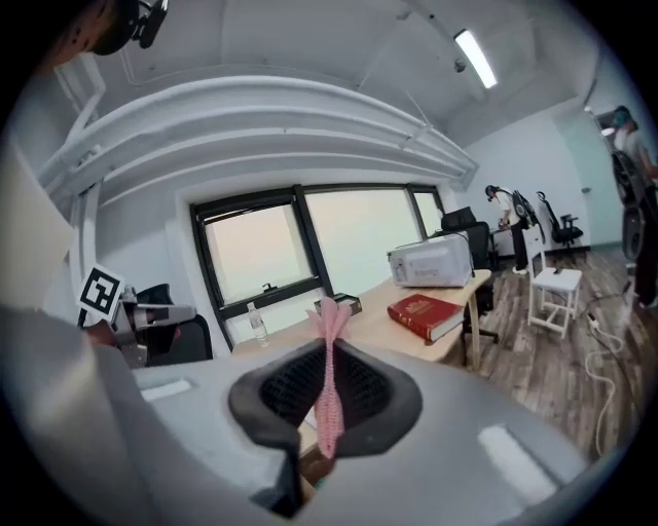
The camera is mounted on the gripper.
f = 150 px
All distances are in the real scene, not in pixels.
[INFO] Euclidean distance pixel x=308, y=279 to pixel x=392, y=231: 1.28 meters
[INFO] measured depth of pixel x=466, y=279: 0.65 meters
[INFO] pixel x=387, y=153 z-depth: 1.56 meters
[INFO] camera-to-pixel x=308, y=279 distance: 1.35 meters
